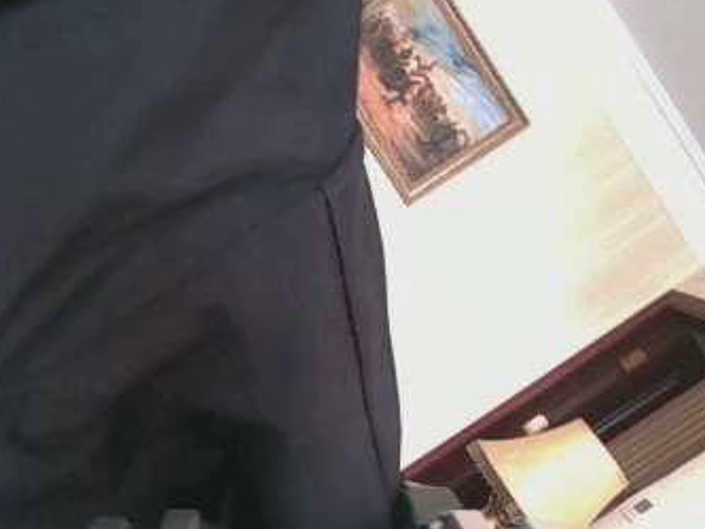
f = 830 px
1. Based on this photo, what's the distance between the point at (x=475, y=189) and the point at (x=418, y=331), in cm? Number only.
66.4
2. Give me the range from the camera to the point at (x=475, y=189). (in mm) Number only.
3670
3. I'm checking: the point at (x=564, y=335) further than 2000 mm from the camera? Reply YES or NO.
YES
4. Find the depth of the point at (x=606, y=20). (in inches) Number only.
142.1
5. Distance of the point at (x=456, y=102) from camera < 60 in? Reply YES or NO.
NO
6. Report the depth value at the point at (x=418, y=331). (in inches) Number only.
146.5
